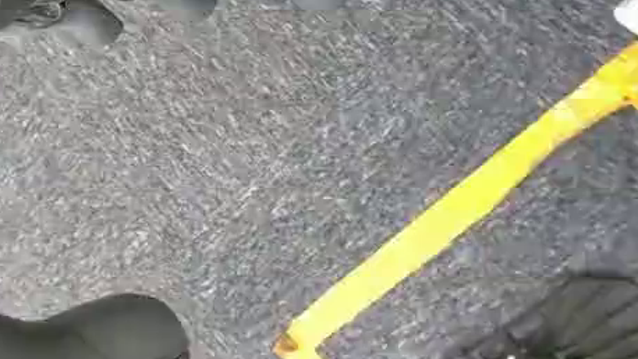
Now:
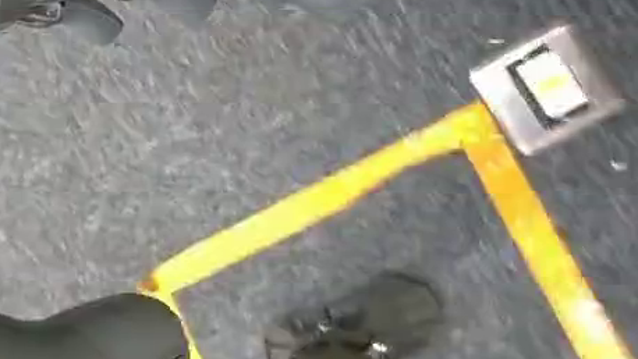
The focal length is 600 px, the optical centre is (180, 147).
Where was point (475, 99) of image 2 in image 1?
[630, 41]
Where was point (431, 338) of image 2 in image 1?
out of view
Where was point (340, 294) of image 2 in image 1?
[519, 312]
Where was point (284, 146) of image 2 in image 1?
[403, 155]
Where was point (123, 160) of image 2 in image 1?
[224, 213]
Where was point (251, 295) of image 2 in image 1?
[409, 334]
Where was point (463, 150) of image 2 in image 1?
[631, 106]
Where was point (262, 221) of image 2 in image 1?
[400, 246]
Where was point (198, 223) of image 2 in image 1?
[325, 264]
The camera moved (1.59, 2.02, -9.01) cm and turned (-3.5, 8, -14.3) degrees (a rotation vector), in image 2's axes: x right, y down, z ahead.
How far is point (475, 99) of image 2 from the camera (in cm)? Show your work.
Same point in image 1: (630, 41)
Lens distortion: too large to triangulate
Depth by eye ~ 73.5 cm
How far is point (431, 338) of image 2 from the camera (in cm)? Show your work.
Same point in image 1: out of view, so can't triangulate
Depth by eye ~ 76.8 cm
